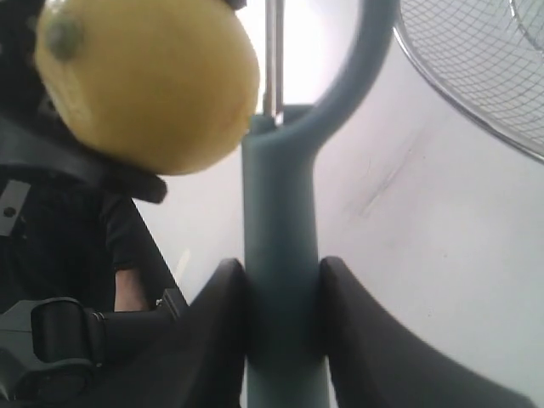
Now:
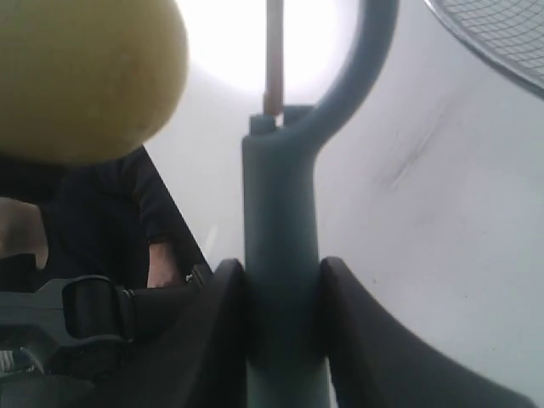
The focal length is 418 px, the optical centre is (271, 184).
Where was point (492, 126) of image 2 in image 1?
[456, 161]
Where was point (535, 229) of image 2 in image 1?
[494, 255]
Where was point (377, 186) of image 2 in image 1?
[352, 213]
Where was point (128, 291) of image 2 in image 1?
[98, 314]
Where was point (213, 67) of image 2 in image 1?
hidden
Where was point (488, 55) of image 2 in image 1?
[454, 100]
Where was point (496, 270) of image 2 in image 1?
[460, 292]
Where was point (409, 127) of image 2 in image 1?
[382, 160]
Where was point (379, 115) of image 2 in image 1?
[354, 147]
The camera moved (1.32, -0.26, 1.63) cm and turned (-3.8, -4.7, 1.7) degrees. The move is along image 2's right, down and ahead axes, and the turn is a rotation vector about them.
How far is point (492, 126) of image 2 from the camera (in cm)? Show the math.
In image 1: (456, 161)
Lens distortion: small
Corrected for the turn = (456, 161) rotated by (3.8, 4.7, -1.7) degrees = (499, 125)
Shift in x = 499 - 492 = 7 px, too small to triangulate
Depth ~ 24.7 cm
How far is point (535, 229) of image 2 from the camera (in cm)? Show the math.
In image 1: (494, 255)
Lens distortion: small
Corrected for the turn = (494, 255) rotated by (3.8, 4.7, -1.7) degrees = (540, 222)
Shift in y = 222 - 229 = -7 px, too small to triangulate
Depth ~ 22.0 cm
